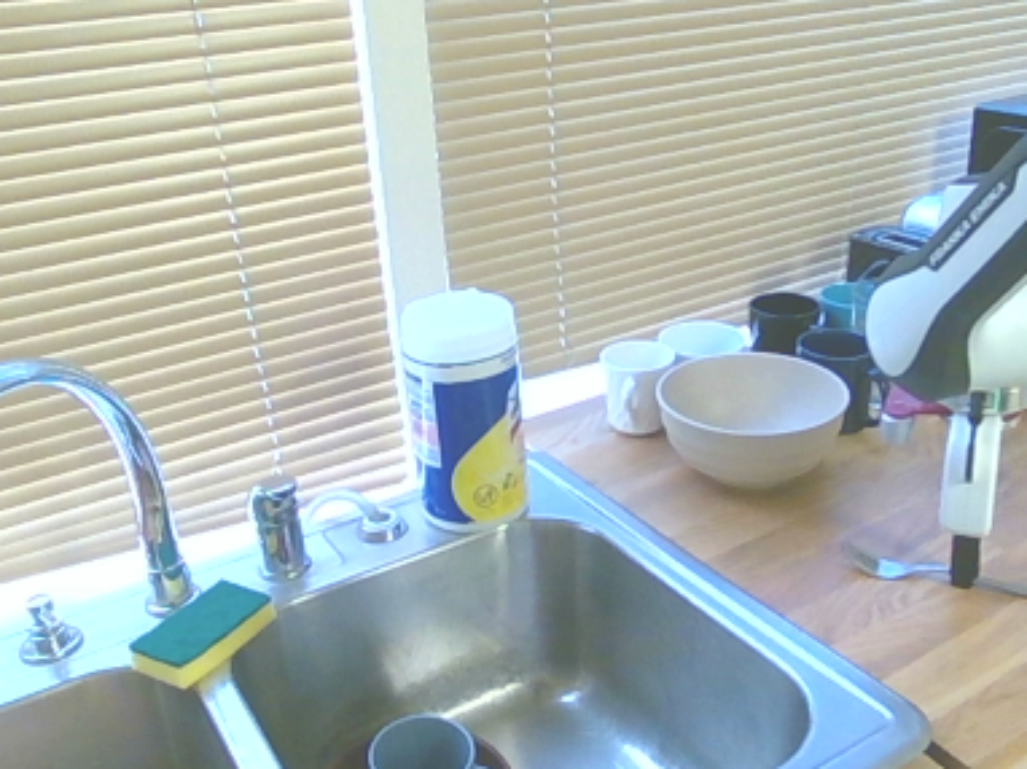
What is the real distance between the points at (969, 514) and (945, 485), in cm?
2.7
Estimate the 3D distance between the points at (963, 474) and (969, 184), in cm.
20.9
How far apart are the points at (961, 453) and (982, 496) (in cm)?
3.4
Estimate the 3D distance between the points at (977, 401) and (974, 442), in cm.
4.4
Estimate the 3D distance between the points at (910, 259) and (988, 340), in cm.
7.0
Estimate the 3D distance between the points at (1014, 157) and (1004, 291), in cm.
7.9
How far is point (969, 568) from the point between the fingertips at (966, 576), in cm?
2.2
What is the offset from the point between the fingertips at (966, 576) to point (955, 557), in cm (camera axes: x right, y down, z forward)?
-1.7, -2.0, -1.9
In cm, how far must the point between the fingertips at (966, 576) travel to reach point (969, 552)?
3.9
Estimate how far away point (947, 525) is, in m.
0.783
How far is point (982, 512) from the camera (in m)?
0.768
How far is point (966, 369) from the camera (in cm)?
67.3
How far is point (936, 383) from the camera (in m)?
0.676
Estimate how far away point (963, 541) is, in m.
0.868
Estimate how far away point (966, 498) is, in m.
0.770
